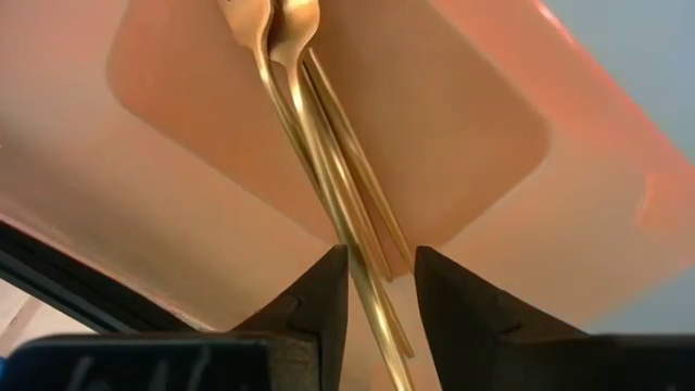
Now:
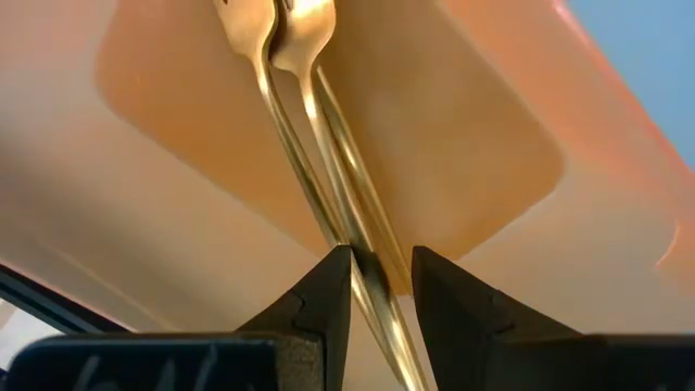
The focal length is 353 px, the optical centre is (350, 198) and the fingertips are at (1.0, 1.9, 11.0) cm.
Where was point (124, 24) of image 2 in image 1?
[134, 24]
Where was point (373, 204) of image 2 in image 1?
[372, 187]
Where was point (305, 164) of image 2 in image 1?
[306, 151]
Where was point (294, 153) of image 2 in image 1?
[296, 141]
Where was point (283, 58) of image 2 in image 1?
[282, 51]
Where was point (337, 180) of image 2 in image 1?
[332, 168]
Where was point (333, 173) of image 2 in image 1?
[328, 160]
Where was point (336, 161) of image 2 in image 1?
[331, 148]
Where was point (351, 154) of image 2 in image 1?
[347, 140]
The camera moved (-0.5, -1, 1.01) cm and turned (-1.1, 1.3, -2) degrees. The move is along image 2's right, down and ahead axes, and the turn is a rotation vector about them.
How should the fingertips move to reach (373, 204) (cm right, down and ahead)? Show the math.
In image 1: (372, 187)
Lens distortion: small
Without the rotation = (372, 187) rotated by (1.1, -1.3, 2) degrees = (364, 181)
Shift in y = 181 - 204 = -23 px
Pixels from centre = 181 - 198 = -17 px
Depth = (focal length * move down - pixels from centre * move ahead) / shift = (353 * (-1) - (-17) * 1.01) / (-23) = (-353 - (-17.17)) / (-23) = -335.83 / (-23) = 14.6 cm
Right of the camera = (x - centre x) * depth / focal length = (373 - 350) * 14.6 / 353 = 1.0 cm
Down from the camera = (y - centre y) * depth / focal length = (204 - 198) * 14.6 / 353 = 0.2 cm
From the fingertips = (right, down, depth) - fingertips = (1.0, 0.2, 14.6) - (1.0, 1.9, 11.0) = (0.0, -1.7, 3.6) cm
Between the fingers? no
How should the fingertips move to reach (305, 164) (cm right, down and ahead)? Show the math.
In image 1: (306, 151)
Lens distortion: small
Without the rotation = (306, 151) rotated by (1.1, -1.3, 2) degrees = (300, 142)
Shift in y = 142 - 164 = -22 px
Pixels from centre = 142 - 198 = -56 px
Depth = (focal length * move down - pixels from centre * move ahead) / shift = (353 * (-1) - (-56) * 1.01) / (-22) = (-353 - (-56.56)) / (-22) = -296.44 / (-22) = 13.5 cm
Right of the camera = (x - centre x) * depth / focal length = (305 - 350) * 13.5 / 353 = -1.7 cm
Down from the camera = (y - centre y) * depth / focal length = (164 - 198) * 13.5 / 353 = -1.3 cm
From the fingertips = (right, down, depth) - fingertips = (-1.7, -1.3, 13.5) - (1.0, 1.9, 11.0) = (-2.7, -3.2, 2.5) cm
Between the fingers? no
